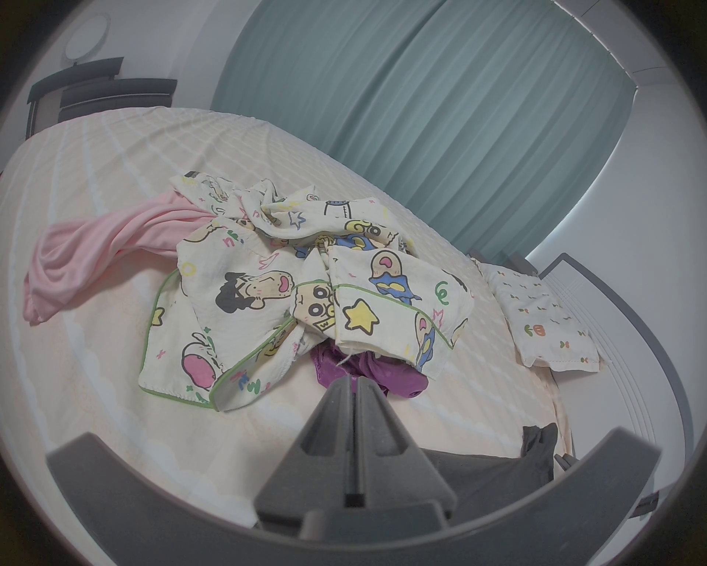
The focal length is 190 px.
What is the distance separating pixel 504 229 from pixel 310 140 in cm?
155.6

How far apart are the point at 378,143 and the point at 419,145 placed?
279mm

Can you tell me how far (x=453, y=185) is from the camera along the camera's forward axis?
1117mm

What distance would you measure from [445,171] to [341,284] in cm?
136.7

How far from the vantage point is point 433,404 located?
0.200m

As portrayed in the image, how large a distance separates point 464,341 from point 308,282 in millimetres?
344

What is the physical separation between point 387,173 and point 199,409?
1.449m

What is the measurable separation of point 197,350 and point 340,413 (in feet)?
0.402

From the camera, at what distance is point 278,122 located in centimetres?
116.2

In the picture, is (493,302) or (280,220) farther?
(493,302)

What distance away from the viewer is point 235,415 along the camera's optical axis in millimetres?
106

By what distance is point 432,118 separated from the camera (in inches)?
37.05

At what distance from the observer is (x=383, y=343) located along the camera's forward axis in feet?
0.358

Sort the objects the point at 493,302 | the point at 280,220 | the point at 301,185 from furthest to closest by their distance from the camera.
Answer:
the point at 493,302 > the point at 301,185 > the point at 280,220

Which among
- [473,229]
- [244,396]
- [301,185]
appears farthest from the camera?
[473,229]

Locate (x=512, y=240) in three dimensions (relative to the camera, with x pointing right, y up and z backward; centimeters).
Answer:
(118.6, 32.2, -115.2)

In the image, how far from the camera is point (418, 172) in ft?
3.770

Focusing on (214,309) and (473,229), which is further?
(473,229)

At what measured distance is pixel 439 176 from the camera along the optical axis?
3.666 ft

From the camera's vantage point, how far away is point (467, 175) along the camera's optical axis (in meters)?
1.051

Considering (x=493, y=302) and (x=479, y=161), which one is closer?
(x=493, y=302)

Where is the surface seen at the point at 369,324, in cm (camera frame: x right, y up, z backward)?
(1.0, -2.4, -11.2)

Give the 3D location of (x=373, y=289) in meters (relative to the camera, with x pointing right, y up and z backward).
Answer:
(0.014, -0.005, -0.133)
